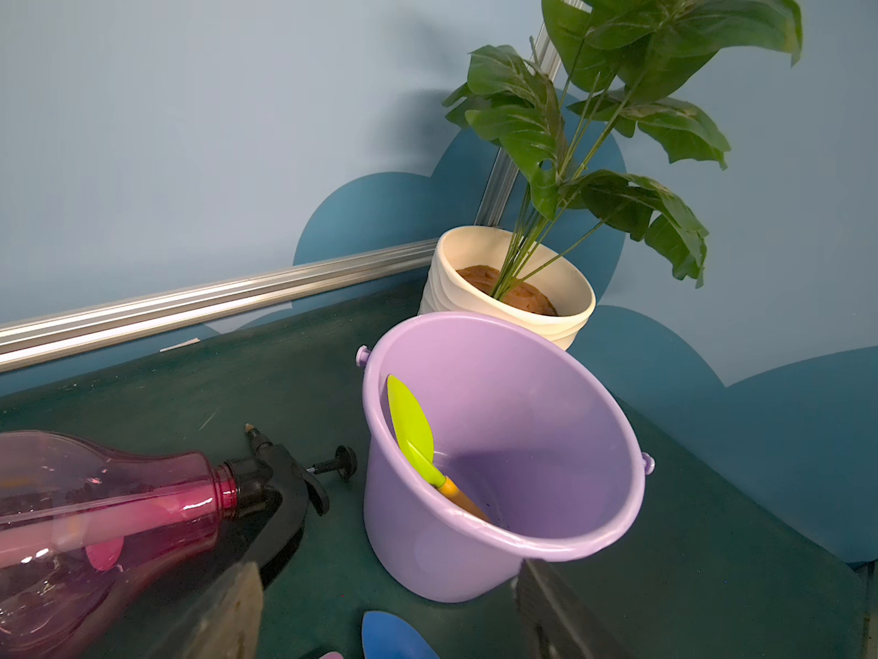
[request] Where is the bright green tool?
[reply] It is inside the purple bucket.
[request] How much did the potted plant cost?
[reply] I can't tell its price from the photo.
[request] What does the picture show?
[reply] A purple bucket stands on a dark green surface with a pink spray bottle lying beside it and a leafy potted plant behind it, in front of a blue wall.
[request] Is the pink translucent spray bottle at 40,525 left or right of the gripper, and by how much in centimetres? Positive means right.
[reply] -19.8
